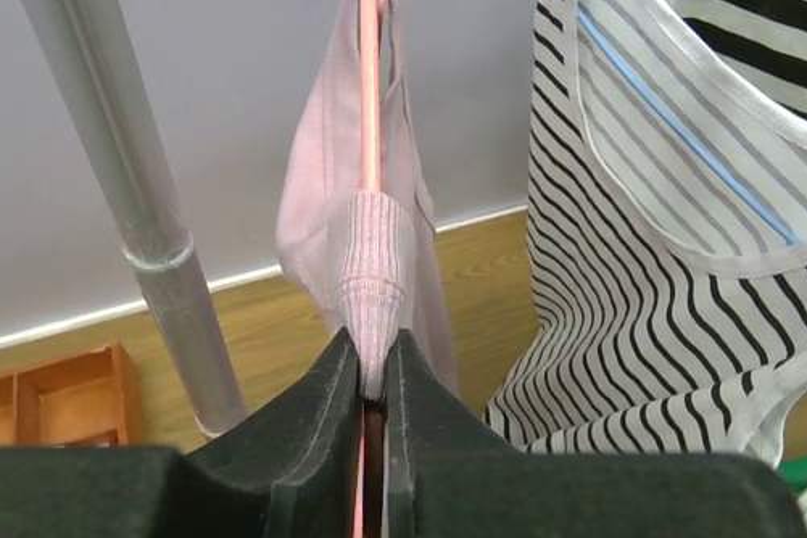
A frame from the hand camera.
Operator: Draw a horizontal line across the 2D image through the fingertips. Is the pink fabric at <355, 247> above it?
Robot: yes
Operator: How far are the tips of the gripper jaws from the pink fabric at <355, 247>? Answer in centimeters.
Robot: 2.6 cm
